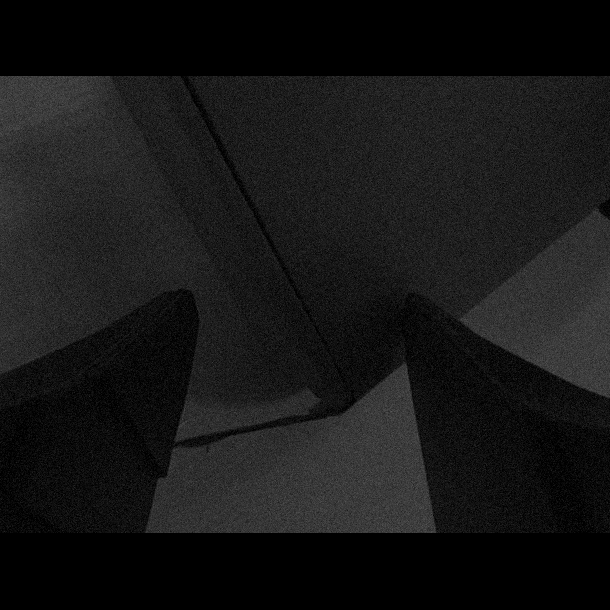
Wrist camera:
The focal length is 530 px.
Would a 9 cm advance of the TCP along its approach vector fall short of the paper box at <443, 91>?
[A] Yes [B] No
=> B
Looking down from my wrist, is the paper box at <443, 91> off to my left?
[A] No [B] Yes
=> A
